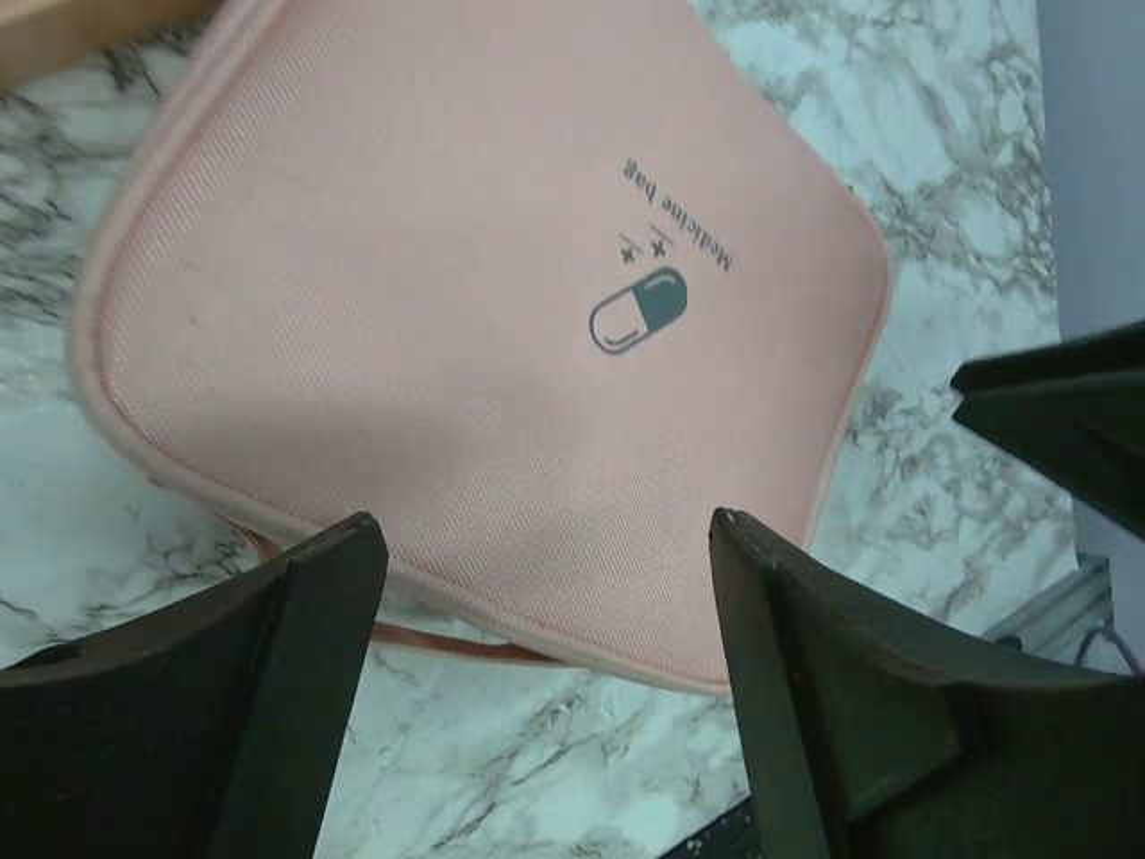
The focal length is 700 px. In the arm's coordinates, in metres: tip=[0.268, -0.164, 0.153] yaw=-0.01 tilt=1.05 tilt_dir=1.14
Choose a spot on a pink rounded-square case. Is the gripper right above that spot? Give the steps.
Pink rounded-square case: at (491, 276)
Where the gripper would land: (449, 515)
Gap right in the picture ≈ 0.010 m
Gap up in the picture ≈ 0.064 m
Picture right, in the arm's axes = (cos(yaw), sin(yaw)) = (cos(-0.01), sin(-0.01)) = (1.000, -0.010)
Picture up, in the arm's axes = (-sin(yaw), cos(yaw)) = (0.010, 1.000)
Move = gap right · picture right + gap up · picture up = 0.010 · (1.000, -0.010) + 0.064 · (0.010, 1.000) = (0.011, 0.064) m
New position = tip + move = (0.268, -0.164) + (0.011, 0.064) = (0.279, -0.100) m
Length of the move = √(0.011² + 0.064²) = 0.065 m
Lined up (within 0.02 m)? 0.065 ≥ 0.02, so no
